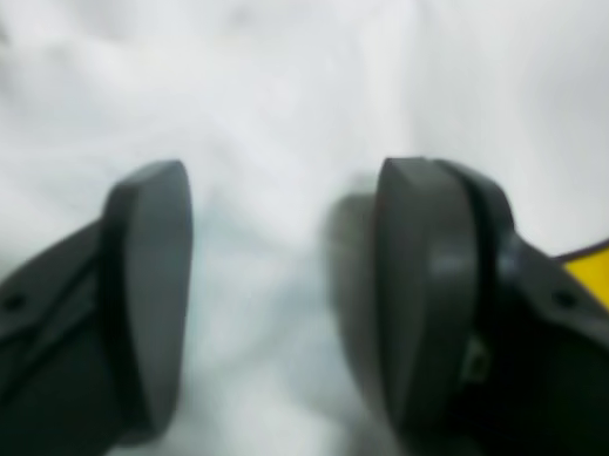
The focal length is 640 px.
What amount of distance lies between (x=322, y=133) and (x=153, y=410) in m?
0.073

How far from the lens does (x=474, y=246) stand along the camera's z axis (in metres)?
0.088

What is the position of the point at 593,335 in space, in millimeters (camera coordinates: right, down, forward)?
(34, 13, 75)

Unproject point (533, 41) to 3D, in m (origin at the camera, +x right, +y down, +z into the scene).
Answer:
(0.052, -0.042, 0.145)

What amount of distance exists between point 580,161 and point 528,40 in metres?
0.031

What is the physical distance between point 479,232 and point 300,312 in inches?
1.99

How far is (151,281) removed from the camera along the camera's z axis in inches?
3.91

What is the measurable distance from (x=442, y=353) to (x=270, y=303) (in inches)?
1.94

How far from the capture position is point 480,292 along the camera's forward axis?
89 millimetres

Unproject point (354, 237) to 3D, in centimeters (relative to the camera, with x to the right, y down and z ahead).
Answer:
(1.1, 0.2, 13.4)

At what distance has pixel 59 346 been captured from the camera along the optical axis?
81mm

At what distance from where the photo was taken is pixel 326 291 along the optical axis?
0.131 m

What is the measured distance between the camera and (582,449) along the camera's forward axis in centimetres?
7.6

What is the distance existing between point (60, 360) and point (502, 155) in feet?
0.322

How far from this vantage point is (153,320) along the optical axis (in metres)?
0.099

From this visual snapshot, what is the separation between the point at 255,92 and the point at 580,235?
0.255 ft

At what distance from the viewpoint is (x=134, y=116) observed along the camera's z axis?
0.499 ft

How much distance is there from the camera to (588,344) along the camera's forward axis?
7.5 cm
